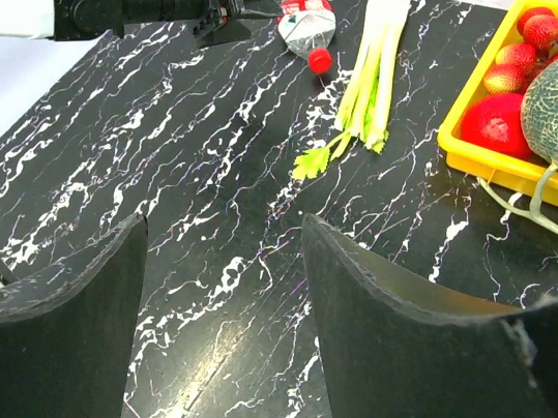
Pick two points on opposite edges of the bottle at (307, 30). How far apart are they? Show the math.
True size: about 8.3 cm
Edges: (279, 27), (334, 33)
Apparent size = sqrt((334 - 279)^2 + (33 - 27)^2) = 55 px
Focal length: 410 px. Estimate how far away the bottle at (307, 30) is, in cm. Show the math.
Depth = focal length * true size / apparent size = 410 * 8.3 / 55 = 61.9 cm
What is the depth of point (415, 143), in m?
0.50
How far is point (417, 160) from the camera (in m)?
0.49
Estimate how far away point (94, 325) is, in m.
0.09
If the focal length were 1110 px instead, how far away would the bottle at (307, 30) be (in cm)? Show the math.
Depth = focal length * true size / apparent size = 1110 * 8.3 / 55 = 167.5 cm
